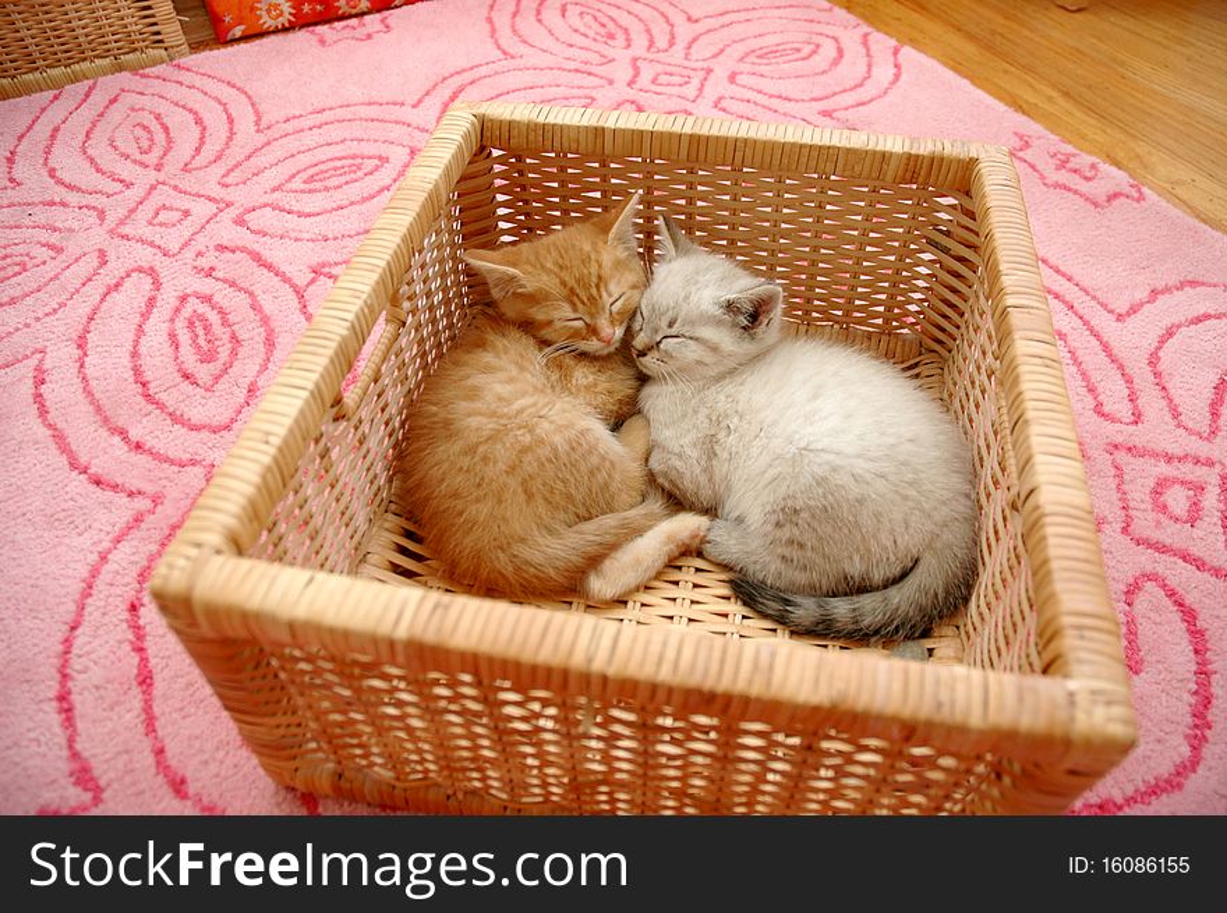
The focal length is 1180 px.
How far should the jaws open to grab the white kitten at pixel 802,457?
Answer:
About 114 mm
